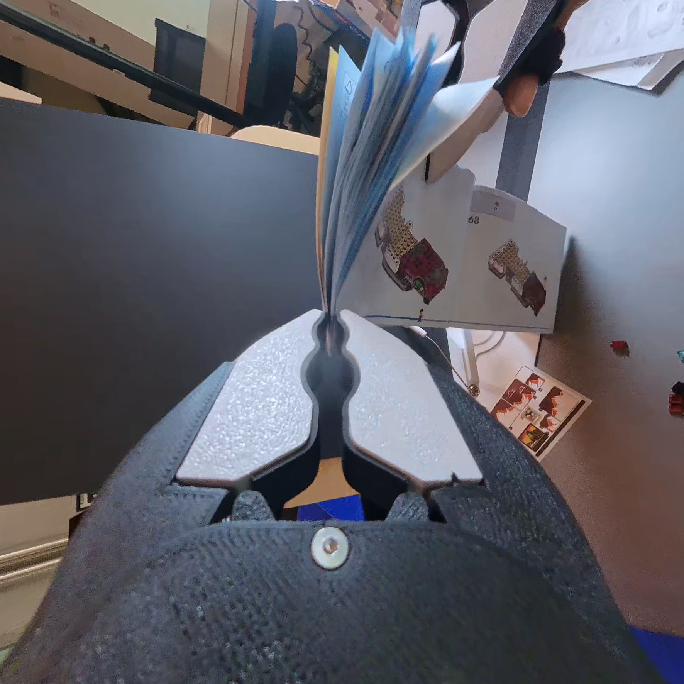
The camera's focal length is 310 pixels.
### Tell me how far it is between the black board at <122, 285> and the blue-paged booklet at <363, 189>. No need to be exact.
19 centimetres

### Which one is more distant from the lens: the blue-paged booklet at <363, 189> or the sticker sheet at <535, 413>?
The sticker sheet

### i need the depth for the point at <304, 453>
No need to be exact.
7 centimetres

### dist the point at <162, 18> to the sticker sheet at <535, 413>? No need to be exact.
526 centimetres

